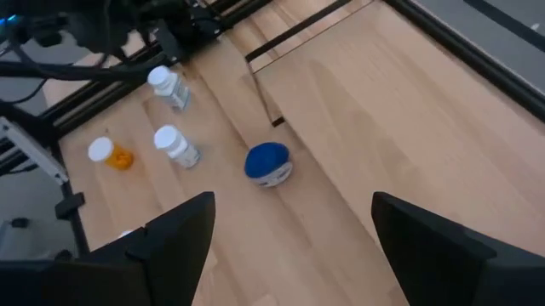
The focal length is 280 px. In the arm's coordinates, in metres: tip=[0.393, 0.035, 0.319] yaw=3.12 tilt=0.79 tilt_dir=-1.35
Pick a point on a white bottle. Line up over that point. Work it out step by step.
White bottle: at (163, 79)
Spot straight below the gripper: (329, 252)
Error right in the image ≈ -0.258 m
Error up in the image ≈ 0.281 m
Image right, in the arm's axes = (cos(yaw), sin(yaw)) = (cos(3.12), sin(3.12)) = (-1.000, 0.022)
Image up, in the arm's axes = (-sin(yaw), cos(yaw)) = (-0.022, -1.000)
Move = error right × image right + error up × image up = -0.258 × (-1.000, 0.022) + 0.281 × (-0.022, -1.000) = (0.252, -0.287) m
Goal = tip + move = (0.393, 0.035) + (0.252, -0.287) = (0.645, -0.252) m
Distance to move = √(0.252² + (-0.287)²) = 0.382 m
Lined up before moving (within 0.02 m)? 0.382 ≥ 0.02, so no
